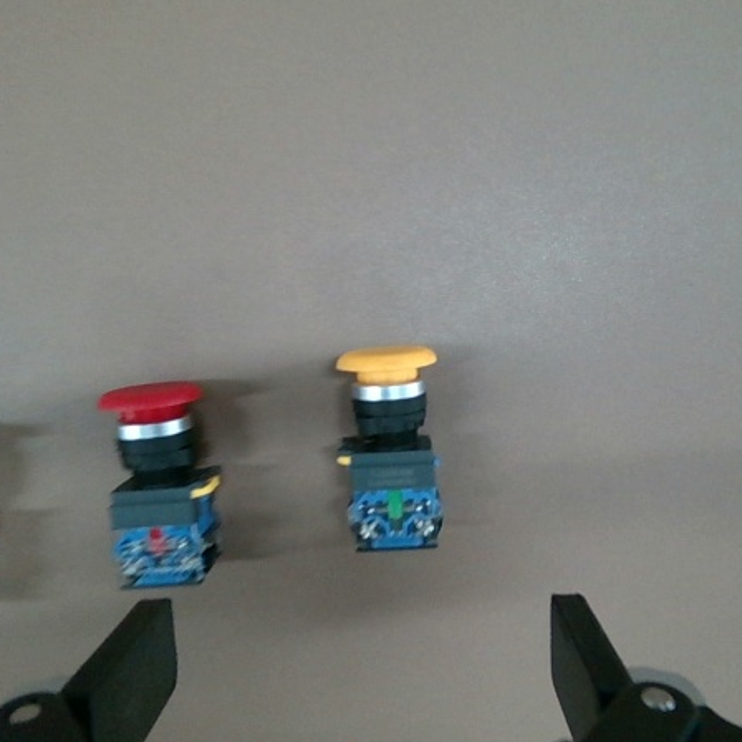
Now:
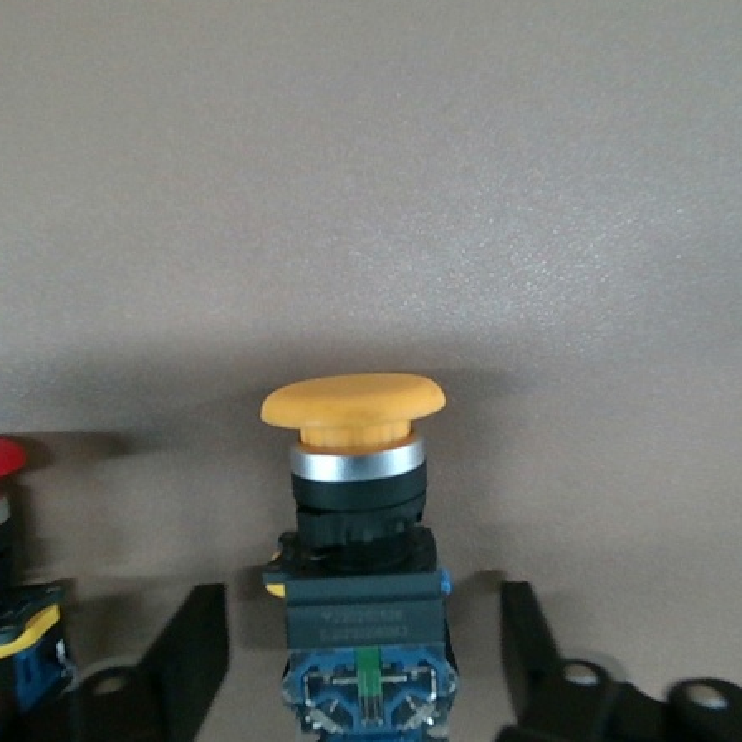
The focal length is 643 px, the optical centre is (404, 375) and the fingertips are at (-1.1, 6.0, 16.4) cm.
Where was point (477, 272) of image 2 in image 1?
[461, 288]
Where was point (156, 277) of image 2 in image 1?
[270, 290]
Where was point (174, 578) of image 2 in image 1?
[280, 464]
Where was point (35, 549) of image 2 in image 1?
[202, 447]
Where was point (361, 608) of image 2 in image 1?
[391, 469]
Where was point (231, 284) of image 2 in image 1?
[314, 294]
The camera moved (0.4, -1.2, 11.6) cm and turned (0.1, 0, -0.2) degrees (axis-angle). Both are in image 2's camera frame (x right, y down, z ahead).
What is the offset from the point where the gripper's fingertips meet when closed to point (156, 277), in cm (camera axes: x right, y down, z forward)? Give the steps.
In image 1: (270, 290)
Lens distortion: small
Corrected for the turn = (270, 290) rotated by (-0.1, 0, 0.2) degrees = (270, 291)
Parallax in x = 270 - 156 = 114 px
Pixels from centre = 270 - 404 = -134 px
Depth = (focal length * move right - pixels from centre * move ahead) / parallax = (643 * 0.4 - (-134) * 11.6) / 114 = (257.2 - (-1554.4)) / 114 = 1811.6 / 114 = 15.9 cm
Right of the camera = (x - centre x) * depth / focal length = (156 - 404) * 15.9 / 643 = -6.1 cm
Down from the camera = (y - centre y) * depth / focal length = (277 - 375) * 15.9 / 643 = -2.4 cm
From the fingertips = (right, down, depth) - fingertips = (-6.1, -2.4, 15.9) - (-1.1, 6.0, 16.4) = (-5.0, -8.4, -0.5) cm
Would the fingertips close on that exact spot? no
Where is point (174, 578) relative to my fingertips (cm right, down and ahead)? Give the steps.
In image 1: (280, 464)
Lens distortion: small
Corrected for the turn = (280, 464) rotated by (-0.1, 0, 0.2) degrees = (280, 465)
Parallax in y = 465 - 578 = -113 px
Pixels from centre = 465 - 375 = 90 px
Depth = (focal length * move down - pixels from centre * move ahead) / parallax = (643 * (-1.2) - 90 * 11.6) / (-113) = (-771.6 - 1044) / (-113) = -1815.6 / (-113) = 16.1 cm
Right of the camera = (x - centre x) * depth / focal length = (174 - 404) * 16.1 / 643 = -5.8 cm
Down from the camera = (y - centre y) * depth / focal length = (578 - 375) * 16.1 / 643 = 5.1 cm
From the fingertips = (right, down, depth) - fingertips = (-5.8, 5.1, 16.1) - (-1.1, 6.0, 16.4) = (-4.7, -0.9, -0.3) cm
Would the fingertips close on that exact spot? maybe
